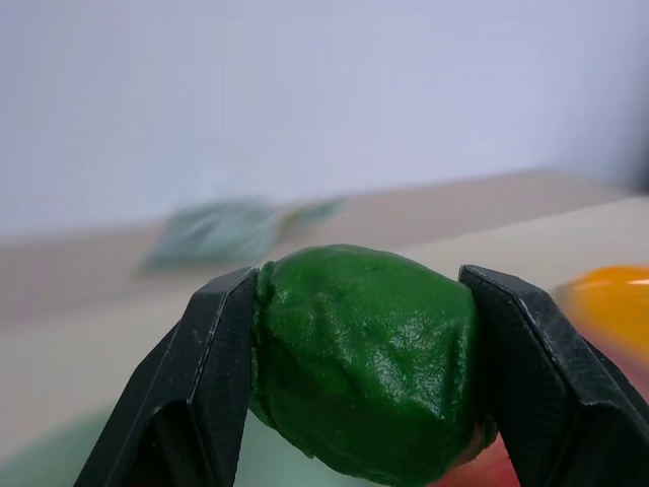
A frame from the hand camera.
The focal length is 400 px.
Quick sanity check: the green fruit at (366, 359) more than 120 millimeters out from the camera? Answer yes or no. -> No
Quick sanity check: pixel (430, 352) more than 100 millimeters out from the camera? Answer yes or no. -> No
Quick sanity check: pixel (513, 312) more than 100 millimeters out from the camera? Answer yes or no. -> No
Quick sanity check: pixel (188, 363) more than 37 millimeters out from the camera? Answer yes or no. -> Yes
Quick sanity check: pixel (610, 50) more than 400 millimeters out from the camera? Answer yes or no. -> Yes
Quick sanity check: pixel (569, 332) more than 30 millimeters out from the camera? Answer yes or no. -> Yes
